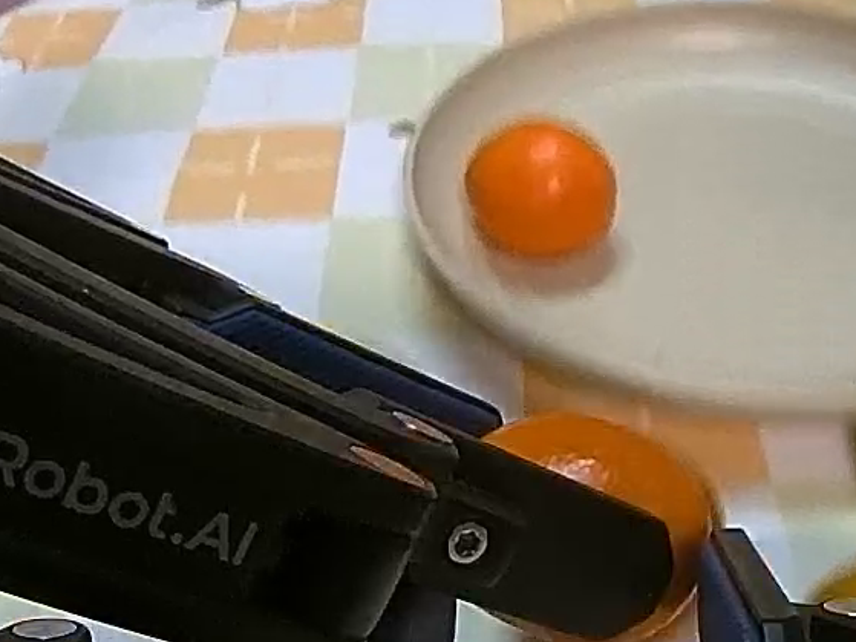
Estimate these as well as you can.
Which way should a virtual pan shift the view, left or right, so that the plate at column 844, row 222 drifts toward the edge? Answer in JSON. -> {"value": "left"}
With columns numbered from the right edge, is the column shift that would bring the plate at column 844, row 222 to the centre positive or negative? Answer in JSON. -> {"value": "positive"}
